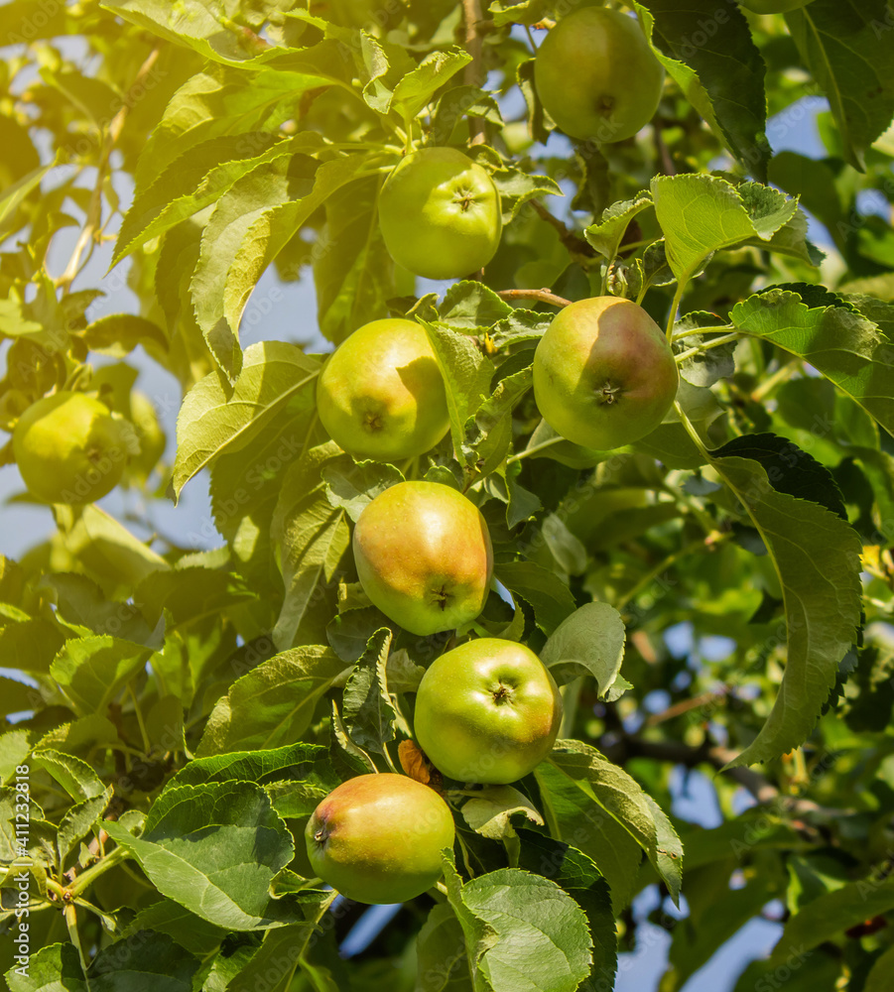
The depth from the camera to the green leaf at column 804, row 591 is 62.1 cm.
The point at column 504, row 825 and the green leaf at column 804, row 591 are 17.0 cm apart.
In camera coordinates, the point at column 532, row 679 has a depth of 56.1 cm.
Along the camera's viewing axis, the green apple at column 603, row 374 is 56.1 cm out.
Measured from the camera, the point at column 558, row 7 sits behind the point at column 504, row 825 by 18.6 cm.
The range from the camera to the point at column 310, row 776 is 59.4 cm.
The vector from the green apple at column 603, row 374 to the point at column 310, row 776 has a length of 20.5 cm.
